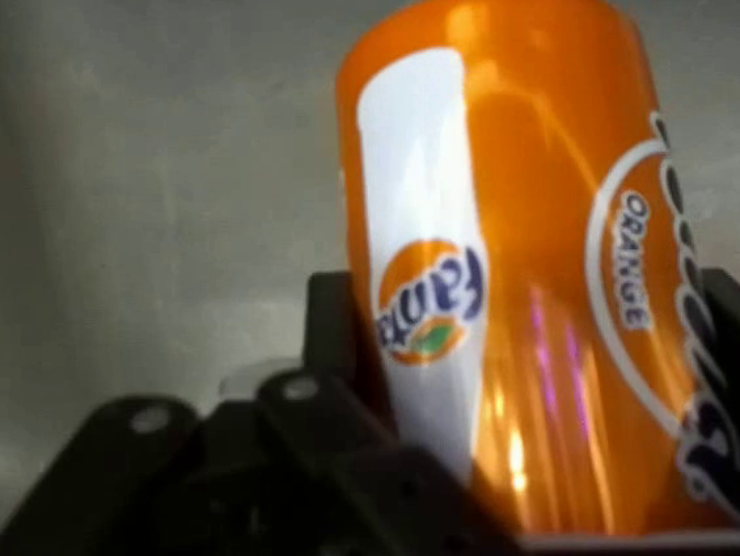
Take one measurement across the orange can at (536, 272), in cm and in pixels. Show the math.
Real size: about 5.2 cm
Edge pixels: (360, 315), (692, 236)
Size in pixels = sqrt((692 - 360)^2 + (315 - 236)^2) = 341 px
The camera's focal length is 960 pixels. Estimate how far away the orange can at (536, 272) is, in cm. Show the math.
Distance from the camera = focal length * real size / size in pixels = 960 * 5.2 / 341 = 14.6 cm
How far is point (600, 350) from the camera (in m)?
0.130
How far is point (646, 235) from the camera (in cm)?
13.9
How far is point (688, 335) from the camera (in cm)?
13.6
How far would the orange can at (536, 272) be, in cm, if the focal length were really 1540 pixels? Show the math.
Distance from the camera = focal length * real size / size in pixels = 1540 * 5.2 / 341 = 23.5 cm
